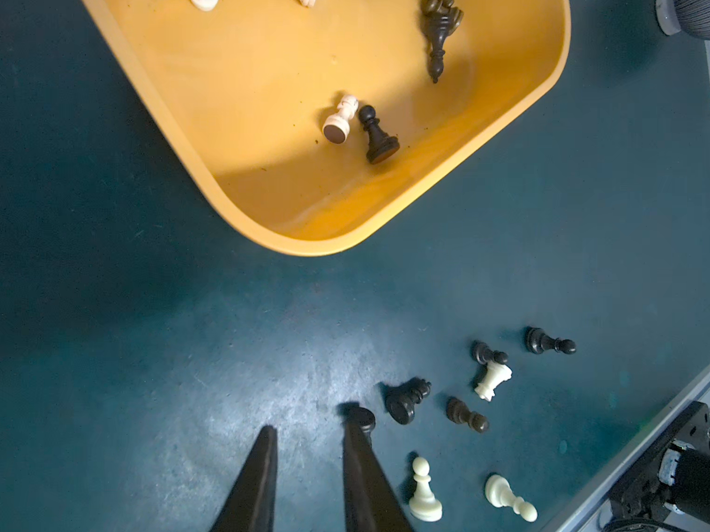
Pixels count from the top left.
Is the small brown pawn located at (461,415) located at a straight-line distance of at most 3.1 inches from the gripper's fingertips?
(A) Yes (B) No
B
As the camera sees it, how much left or right, up or down, and forward or back does the small brown pawn located at (461,415) need to travel to get to the dark pawn located at (383,145)?
(A) 2.5 inches right, 6.7 inches down, 1.4 inches back (B) 2.5 inches right, 6.7 inches up, 1.4 inches back (C) 2.5 inches left, 6.7 inches up, 1.4 inches back (D) 2.5 inches left, 6.7 inches down, 1.4 inches back
C
